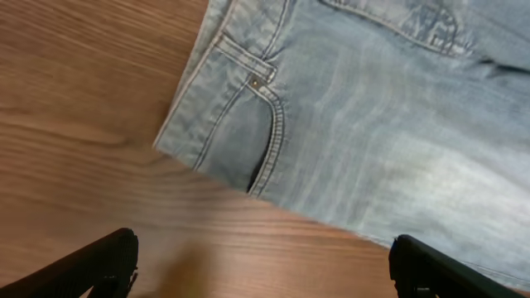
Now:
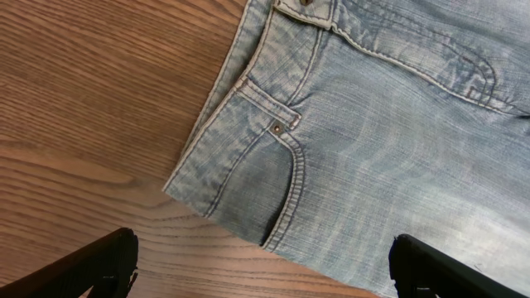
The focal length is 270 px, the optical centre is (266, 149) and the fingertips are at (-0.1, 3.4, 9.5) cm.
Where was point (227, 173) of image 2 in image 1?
[212, 126]
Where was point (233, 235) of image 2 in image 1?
[223, 187]
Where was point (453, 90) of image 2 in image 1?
[418, 39]
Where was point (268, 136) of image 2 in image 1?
[248, 90]
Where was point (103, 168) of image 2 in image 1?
[98, 130]
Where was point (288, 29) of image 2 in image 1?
out of view
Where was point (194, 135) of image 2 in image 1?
[178, 92]
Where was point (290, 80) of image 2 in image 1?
[263, 35]
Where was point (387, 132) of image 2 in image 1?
[357, 80]
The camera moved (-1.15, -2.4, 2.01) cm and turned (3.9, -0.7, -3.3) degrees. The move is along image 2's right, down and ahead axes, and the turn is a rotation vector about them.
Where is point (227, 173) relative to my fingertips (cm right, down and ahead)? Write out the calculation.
Match in image 1: (212, 126)
Lens distortion: small
Corrected for the turn = (212, 126) rotated by (-3.9, 0.7, 3.3) degrees = (216, 142)
Shift in y = 142 − 173 = -31 px
Pixels from centre = 142 − 149 = -7 px
Depth = (focal length × move down − pixels from centre × move ahead) ÷ shift = (270 × (-2.4) − (-7) × 2.01) ÷ (-31) = (-648 − (-14.07)) ÷ (-31) = -633.93 ÷ (-31) = 20.4 cm
Right of the camera = (x − centre x) × depth ÷ focal length = (227 − 266) × 20.4 ÷ 270 = -2.9 cm
Down from the camera = (y − centre y) × depth ÷ focal length = (173 − 149) × 20.4 ÷ 270 = 1.8 cm
From the fingertips = (right, down, depth) − fingertips = (-2.9, 1.8, 20.4) − (-0.1, 3.4, 9.5) = (-2.8, -1.6, 10.9) cm
If I closed now, would that point be between the fingertips? no
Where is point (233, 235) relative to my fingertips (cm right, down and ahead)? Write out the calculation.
Match in image 1: (223, 187)
Lens distortion: small
Corrected for the turn = (223, 187) rotated by (-3.9, 0.7, 3.3) degrees = (223, 203)
Shift in y = 203 − 235 = -32 px
Pixels from centre = 203 − 149 = 54 px
Depth = (focal length × move down − pixels from centre × move ahead) ÷ shift = (270 × (-2.4) − 54 × 2.01) ÷ (-32) = (-648 − 108.54) ÷ (-32) = -756.54 ÷ (-32) = 23.6 cm
Right of the camera = (x − centre x) × depth ÷ focal length = (233 − 266) × 23.6 ÷ 270 = -2.9 cm
Down from the camera = (y − centre y) × depth ÷ focal length = (235 − 149) × 23.6 ÷ 270 = 7.5 cm
From the fingertips = (right, down, depth) − fingertips = (-2.9, 7.5, 23.6) − (-0.1, 3.4, 9.5) = (-2.8, 4.1, 14.1) cm
If I closed now, would that point be between the fingertips? no
